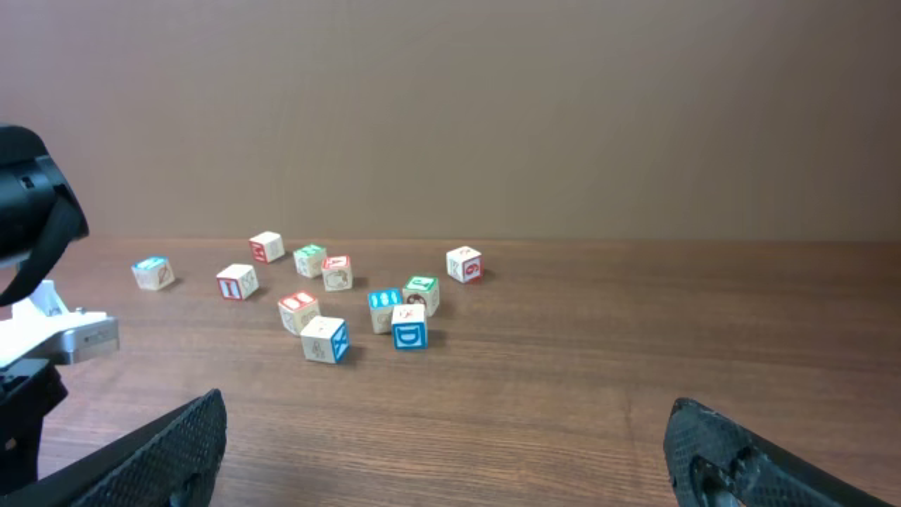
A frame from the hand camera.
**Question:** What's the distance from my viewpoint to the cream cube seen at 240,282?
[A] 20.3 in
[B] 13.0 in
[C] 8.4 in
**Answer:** A

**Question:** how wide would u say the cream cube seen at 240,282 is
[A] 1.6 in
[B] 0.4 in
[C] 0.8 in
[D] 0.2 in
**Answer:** A

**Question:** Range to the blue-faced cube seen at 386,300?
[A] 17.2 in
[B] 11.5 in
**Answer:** A

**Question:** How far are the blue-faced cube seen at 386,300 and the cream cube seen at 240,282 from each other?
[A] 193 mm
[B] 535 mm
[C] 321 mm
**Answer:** A

